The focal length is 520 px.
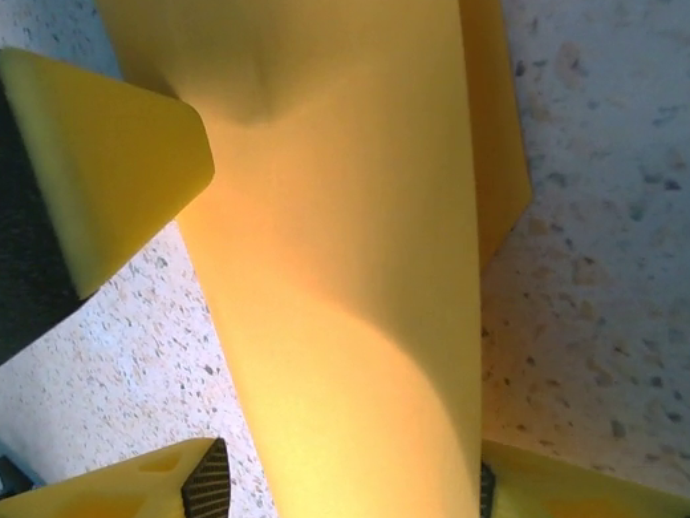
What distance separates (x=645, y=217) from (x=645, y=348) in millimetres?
20

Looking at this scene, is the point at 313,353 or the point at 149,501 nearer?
the point at 149,501

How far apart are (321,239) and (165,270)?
70 millimetres

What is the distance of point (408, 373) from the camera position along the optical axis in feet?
0.353

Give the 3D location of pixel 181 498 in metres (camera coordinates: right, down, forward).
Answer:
(-0.022, 0.032, 0.068)

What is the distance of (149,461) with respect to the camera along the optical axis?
7.8 cm

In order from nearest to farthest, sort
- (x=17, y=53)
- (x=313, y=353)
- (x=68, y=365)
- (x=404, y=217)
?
(x=17, y=53)
(x=404, y=217)
(x=313, y=353)
(x=68, y=365)

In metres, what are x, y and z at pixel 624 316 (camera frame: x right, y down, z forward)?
(0.041, 0.009, 0.078)

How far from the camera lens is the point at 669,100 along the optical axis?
65mm

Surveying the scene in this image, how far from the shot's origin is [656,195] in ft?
0.228

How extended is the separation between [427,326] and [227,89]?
65 millimetres

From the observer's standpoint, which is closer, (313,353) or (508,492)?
(508,492)

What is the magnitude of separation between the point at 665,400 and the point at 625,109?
0.043 meters

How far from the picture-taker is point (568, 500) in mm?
70

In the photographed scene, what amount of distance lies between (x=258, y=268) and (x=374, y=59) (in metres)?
0.059

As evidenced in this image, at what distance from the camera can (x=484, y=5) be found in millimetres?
74

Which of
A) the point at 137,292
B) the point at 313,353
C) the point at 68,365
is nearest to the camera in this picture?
the point at 313,353

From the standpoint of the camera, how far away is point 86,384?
0.800 ft

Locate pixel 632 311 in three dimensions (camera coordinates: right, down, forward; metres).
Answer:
(0.042, 0.008, 0.076)

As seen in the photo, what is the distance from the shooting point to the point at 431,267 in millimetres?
94

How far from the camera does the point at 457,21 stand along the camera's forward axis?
7.6cm

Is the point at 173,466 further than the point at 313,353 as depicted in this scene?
No
